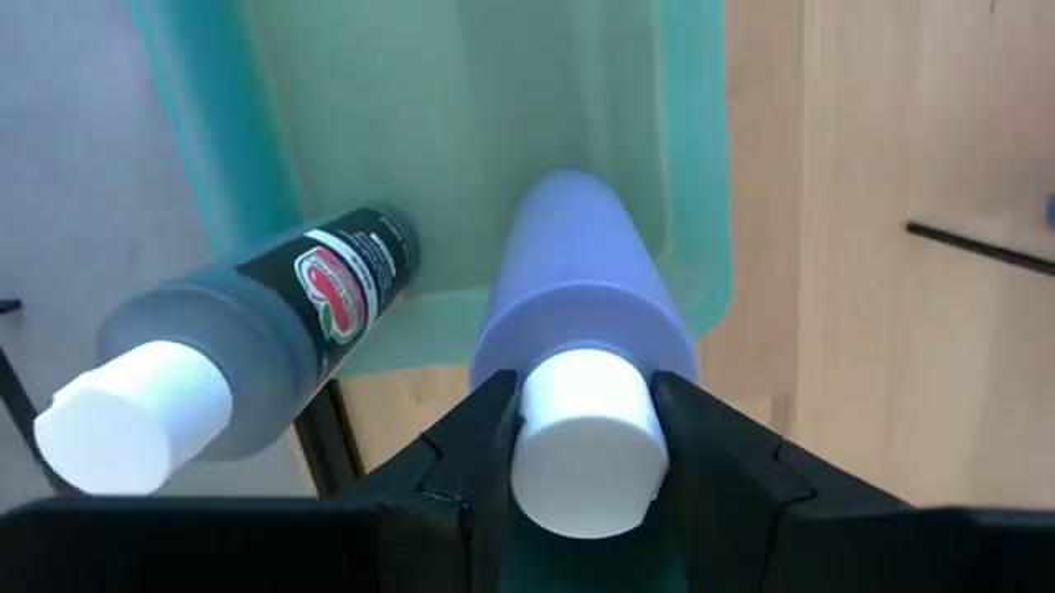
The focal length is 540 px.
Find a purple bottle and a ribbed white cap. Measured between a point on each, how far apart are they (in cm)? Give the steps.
Purple bottle: pixel (584, 330), depth ~ 10.6 cm
Ribbed white cap: pixel (137, 414), depth ~ 10.7 cm
Difference across the image ~ 9.2 cm
Depth difference = 10.7 - 10.6 = 0.1 cm
Total distance = sqrt(difference across the image**2 + depth difference**2) = sqrt(9.2**2 + 0.1**2) = 9.2 cm
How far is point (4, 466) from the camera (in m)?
1.337
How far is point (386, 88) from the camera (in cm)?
23.4
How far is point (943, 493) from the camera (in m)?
0.293
